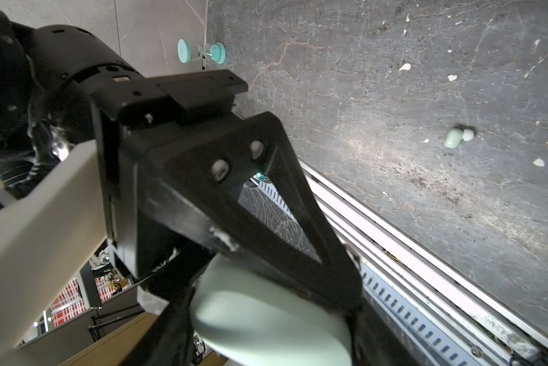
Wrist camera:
Input: How far would my fingertips travel in a straight line to get to the case at (268, 320)? Tell me briefly.
Output: 0.7 in, roughly.
